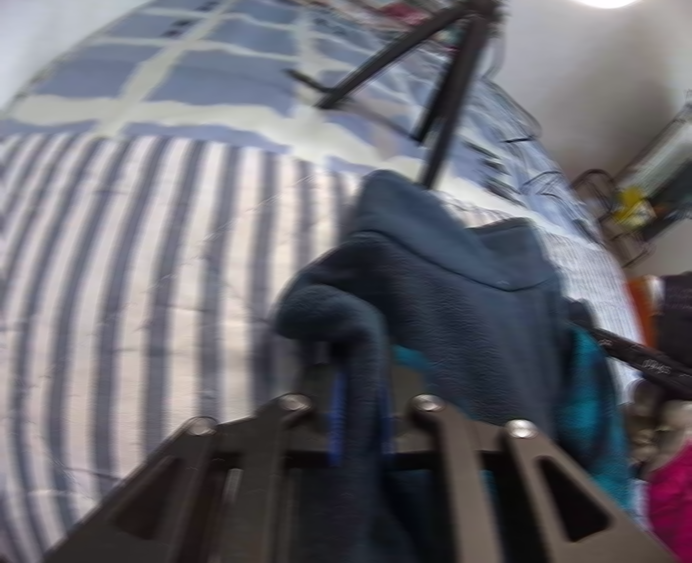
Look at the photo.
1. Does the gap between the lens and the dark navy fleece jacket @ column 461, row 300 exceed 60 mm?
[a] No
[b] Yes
[b]
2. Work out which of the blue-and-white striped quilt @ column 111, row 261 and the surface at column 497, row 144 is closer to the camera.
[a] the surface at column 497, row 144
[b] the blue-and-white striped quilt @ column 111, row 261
[b]
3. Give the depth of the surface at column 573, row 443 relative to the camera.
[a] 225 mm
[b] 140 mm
[b]
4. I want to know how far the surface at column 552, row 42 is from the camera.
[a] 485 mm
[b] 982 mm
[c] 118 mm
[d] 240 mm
[b]
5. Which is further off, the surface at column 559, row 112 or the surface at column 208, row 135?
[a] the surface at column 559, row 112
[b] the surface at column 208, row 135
[a]
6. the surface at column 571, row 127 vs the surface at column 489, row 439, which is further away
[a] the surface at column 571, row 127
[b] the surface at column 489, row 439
[a]
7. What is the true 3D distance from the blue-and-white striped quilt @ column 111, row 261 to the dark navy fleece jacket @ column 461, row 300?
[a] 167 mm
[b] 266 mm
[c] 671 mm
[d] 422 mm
[a]
